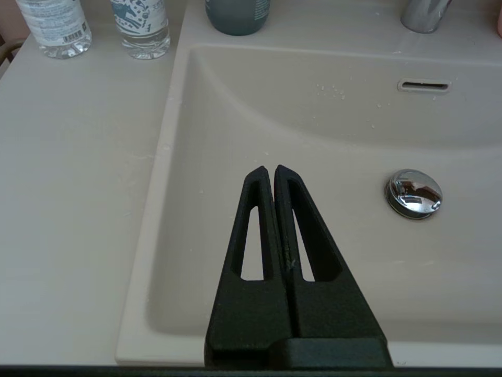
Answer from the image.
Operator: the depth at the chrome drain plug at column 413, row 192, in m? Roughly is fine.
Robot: 0.43 meters
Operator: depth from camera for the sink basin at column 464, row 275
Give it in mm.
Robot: 386 millimeters
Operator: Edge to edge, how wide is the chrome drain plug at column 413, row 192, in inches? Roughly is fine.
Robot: 3 inches
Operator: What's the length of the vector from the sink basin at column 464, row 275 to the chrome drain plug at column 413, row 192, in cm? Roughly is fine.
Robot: 11 centimeters
